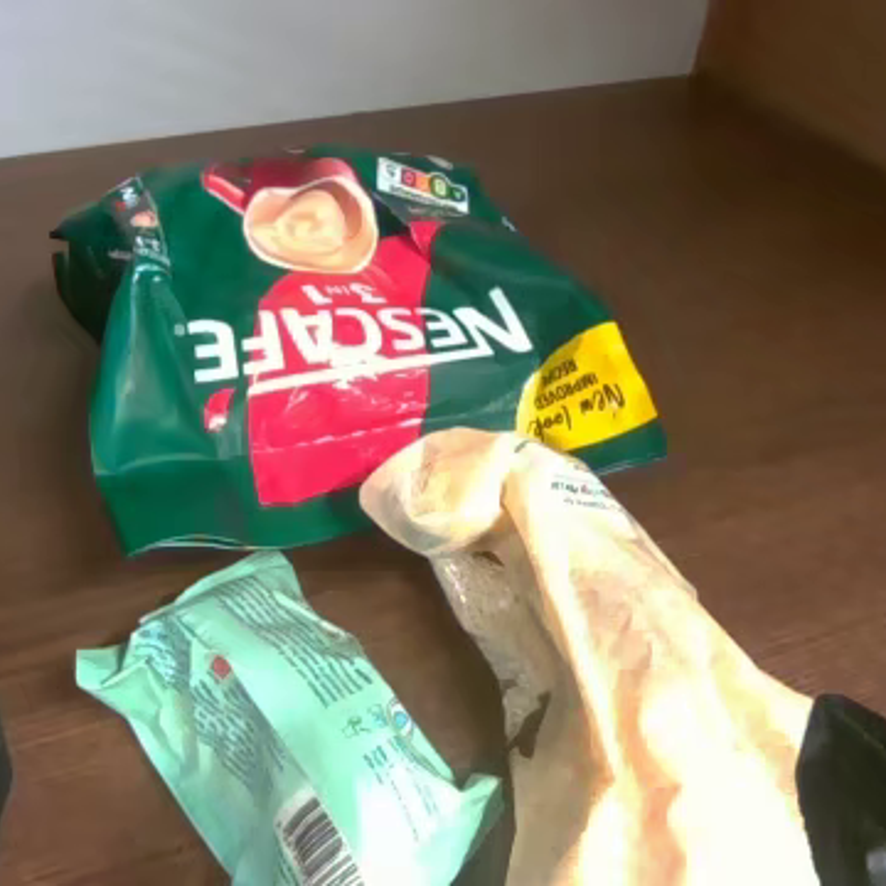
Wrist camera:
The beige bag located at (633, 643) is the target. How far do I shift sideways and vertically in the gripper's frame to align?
2.4 inches right, then 2.7 inches down.
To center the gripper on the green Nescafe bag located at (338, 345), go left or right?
Left.
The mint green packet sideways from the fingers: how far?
1.3 inches left.
